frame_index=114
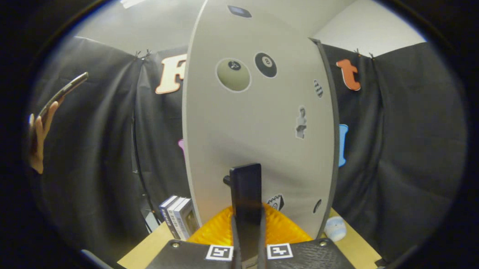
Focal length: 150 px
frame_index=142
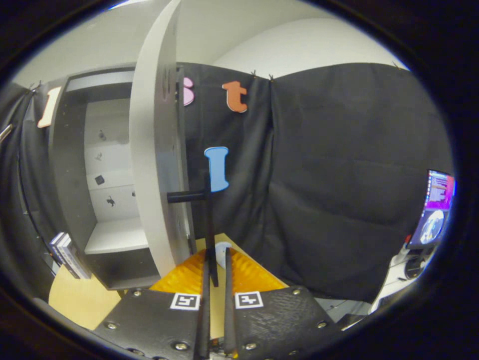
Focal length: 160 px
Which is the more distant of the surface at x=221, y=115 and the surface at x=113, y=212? the surface at x=221, y=115
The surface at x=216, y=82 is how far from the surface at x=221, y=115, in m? 0.282 m
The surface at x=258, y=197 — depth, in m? 1.134 m
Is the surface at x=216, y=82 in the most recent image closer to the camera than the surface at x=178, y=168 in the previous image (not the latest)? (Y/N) N
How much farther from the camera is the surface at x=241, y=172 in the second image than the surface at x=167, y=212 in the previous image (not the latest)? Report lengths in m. 0.809 m
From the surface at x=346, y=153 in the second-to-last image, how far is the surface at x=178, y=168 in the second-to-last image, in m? 0.629 m
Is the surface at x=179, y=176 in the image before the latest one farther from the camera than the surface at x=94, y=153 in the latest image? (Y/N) N
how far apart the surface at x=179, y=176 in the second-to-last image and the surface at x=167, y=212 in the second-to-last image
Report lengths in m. 0.118 m
